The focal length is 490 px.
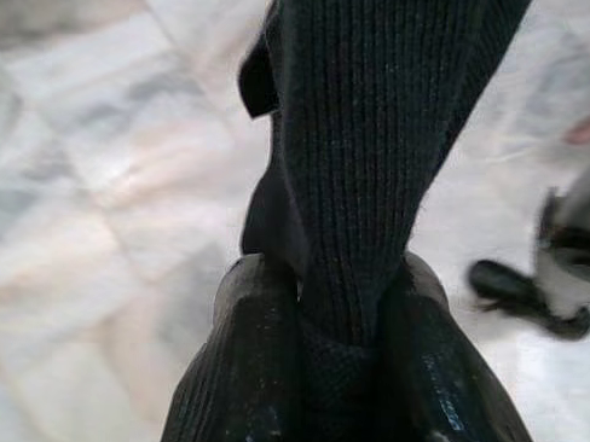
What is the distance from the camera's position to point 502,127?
2.860ft

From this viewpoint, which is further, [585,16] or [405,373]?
[585,16]

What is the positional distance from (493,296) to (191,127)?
22.59 inches

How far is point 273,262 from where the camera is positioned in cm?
7.8

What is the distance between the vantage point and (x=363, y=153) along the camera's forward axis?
0.061 meters

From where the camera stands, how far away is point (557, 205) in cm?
36.4

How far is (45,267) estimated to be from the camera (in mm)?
804

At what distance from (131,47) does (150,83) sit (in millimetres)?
93

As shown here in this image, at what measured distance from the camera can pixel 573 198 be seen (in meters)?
0.342

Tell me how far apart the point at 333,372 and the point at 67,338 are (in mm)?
814

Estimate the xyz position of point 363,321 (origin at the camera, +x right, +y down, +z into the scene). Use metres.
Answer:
(0.010, 0.014, 0.068)

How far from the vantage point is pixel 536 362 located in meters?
0.695

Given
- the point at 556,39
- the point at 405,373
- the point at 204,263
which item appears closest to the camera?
the point at 405,373

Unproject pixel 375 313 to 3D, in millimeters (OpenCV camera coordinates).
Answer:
(12, 13, 69)

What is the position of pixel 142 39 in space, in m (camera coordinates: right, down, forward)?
(-0.292, -0.346, 0.936)

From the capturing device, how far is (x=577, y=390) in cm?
67.7

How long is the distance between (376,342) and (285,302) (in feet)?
0.046

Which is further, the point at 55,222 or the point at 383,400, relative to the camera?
the point at 55,222

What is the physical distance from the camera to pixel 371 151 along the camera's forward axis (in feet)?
0.200

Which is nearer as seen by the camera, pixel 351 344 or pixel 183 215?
pixel 351 344

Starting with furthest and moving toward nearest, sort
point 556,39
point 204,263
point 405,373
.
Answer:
point 556,39 → point 204,263 → point 405,373

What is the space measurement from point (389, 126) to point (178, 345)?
0.744 meters

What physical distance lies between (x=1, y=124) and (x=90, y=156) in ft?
0.622
